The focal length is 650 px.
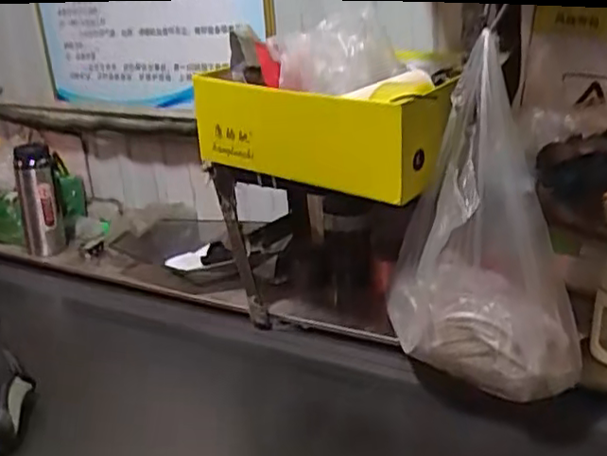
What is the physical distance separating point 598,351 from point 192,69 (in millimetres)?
751

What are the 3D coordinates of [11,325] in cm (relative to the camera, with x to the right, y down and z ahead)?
(-57.6, 19.3, 127.5)

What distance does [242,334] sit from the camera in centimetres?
104.7

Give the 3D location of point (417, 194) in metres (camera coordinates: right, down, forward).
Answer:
(0.139, -0.041, 0.786)

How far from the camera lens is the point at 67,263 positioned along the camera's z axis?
127.9 centimetres

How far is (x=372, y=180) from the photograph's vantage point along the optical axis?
3.601ft

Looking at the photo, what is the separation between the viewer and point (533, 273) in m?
0.726

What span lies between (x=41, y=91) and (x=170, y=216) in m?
0.422

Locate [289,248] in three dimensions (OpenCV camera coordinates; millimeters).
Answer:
(-26, 39, 1238)

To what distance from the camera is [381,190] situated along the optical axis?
1133 millimetres

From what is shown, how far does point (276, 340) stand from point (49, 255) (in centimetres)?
56.2

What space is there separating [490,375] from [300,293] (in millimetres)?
401

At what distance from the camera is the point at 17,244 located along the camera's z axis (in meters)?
1.355

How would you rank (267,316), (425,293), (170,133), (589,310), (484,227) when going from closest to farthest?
1. (484,227)
2. (425,293)
3. (589,310)
4. (267,316)
5. (170,133)

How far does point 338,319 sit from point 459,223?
1.207 feet

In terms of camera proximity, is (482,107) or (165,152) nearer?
(482,107)

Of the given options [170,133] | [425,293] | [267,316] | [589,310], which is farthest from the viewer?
[170,133]

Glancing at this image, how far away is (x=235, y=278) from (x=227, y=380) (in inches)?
6.96

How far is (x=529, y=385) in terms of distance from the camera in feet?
2.466

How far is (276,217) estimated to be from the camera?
1.147 meters

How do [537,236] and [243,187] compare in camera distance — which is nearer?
[537,236]

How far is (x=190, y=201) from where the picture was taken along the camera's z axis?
126.1 centimetres

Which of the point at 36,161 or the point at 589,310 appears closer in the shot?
the point at 589,310
